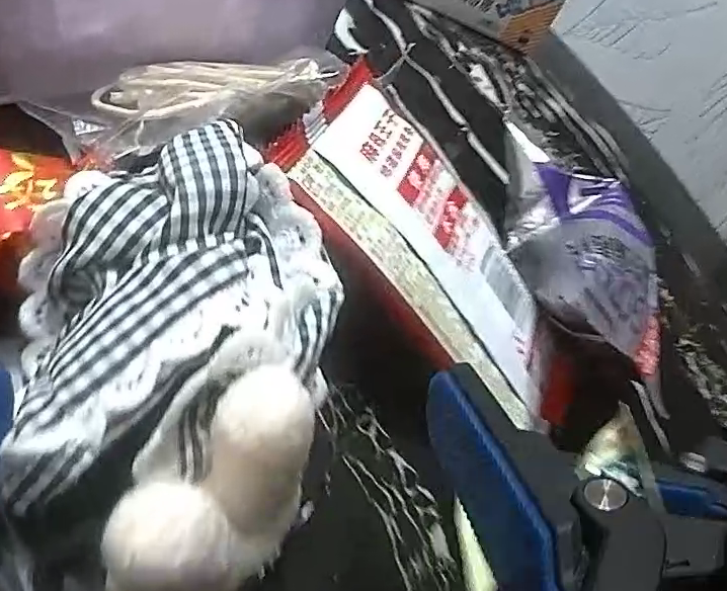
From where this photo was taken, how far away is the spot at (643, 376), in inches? The depth is 7.7 in.
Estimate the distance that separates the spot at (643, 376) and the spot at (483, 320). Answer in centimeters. Just about 6.6 cm.
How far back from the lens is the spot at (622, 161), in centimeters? Roughly 34.4 cm.
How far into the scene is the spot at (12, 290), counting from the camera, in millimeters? Depth: 139 mm.
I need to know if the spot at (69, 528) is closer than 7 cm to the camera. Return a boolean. False
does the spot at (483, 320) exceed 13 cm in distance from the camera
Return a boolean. True
